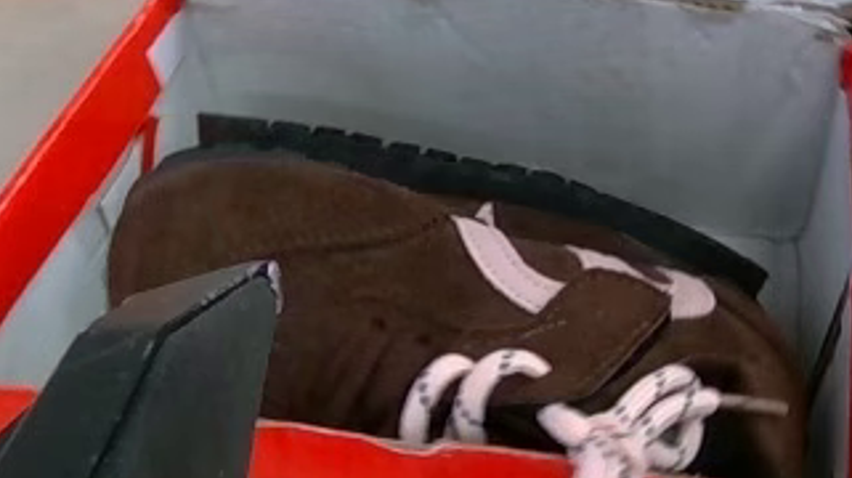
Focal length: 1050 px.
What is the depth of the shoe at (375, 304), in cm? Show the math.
True size ≈ 15.9 cm
Edge pixels: (110, 259), (799, 376)
Size in pixels = √((799 - 110)² + (376 - 259)²) = 699 px
Distance from the camera = focal length × true size / size in pixels = 1050 × 15.9 / 699 = 23.9 cm
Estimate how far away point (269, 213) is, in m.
0.24
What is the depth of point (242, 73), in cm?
30.1
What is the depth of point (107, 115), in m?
0.26
